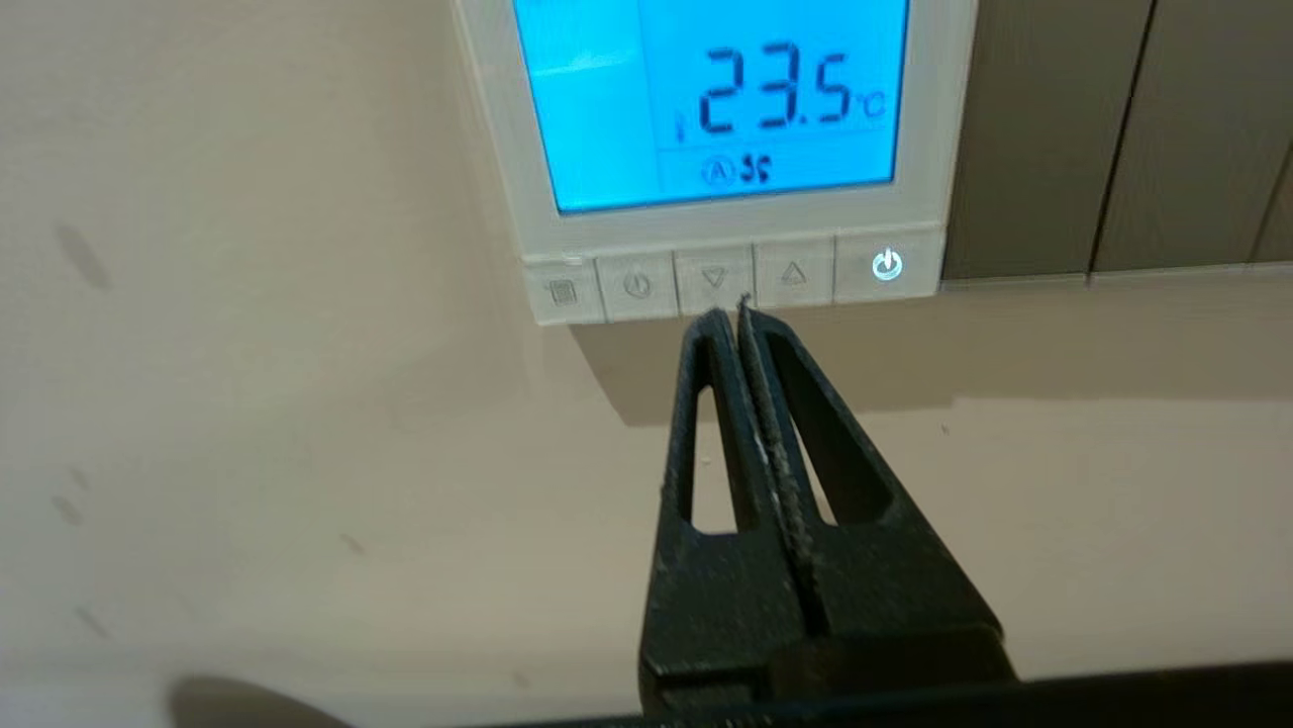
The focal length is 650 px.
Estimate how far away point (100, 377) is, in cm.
19.5
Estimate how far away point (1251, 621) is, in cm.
21.7
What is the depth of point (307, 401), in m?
0.194
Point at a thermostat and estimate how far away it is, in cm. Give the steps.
Pixel: (724, 132)
Edges: (498, 162), (954, 162)
Span in the image = 954 - 498 = 456 px
True span ≈ 8.7 cm
Distance = focal length * true span / span in the image = 650 * 8.7 / 456 = 12.4 cm
